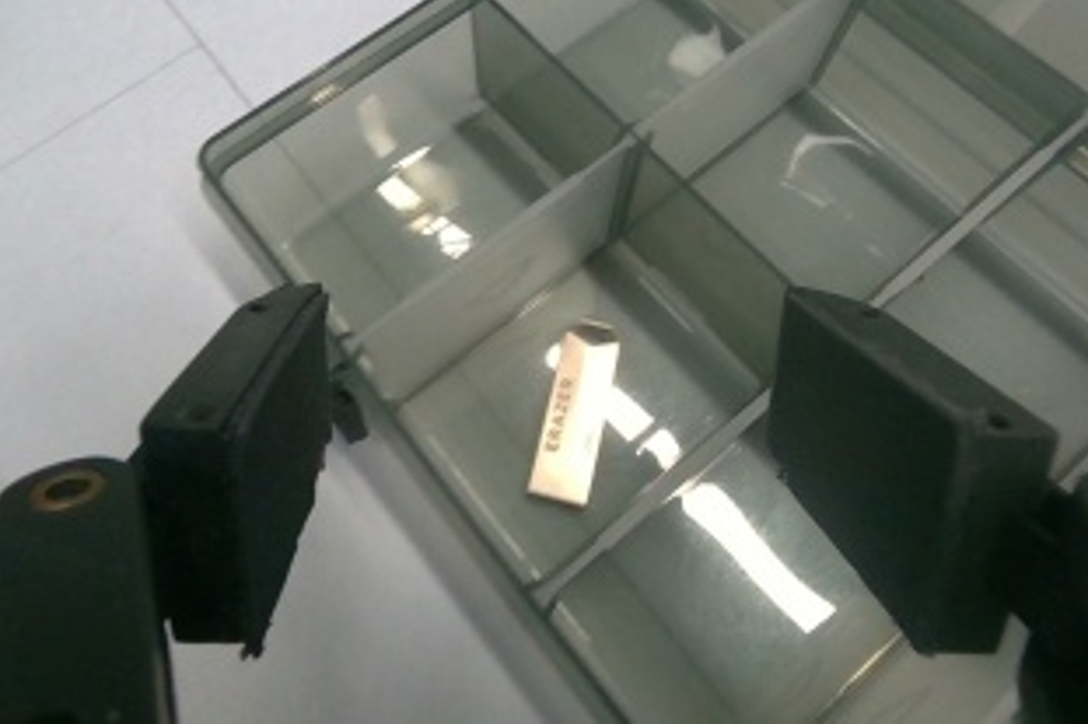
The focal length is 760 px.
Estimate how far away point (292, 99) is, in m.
0.141
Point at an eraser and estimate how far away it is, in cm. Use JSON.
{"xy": [575, 410], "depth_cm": 15.3}
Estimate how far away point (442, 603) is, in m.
0.147
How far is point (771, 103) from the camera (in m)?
0.173
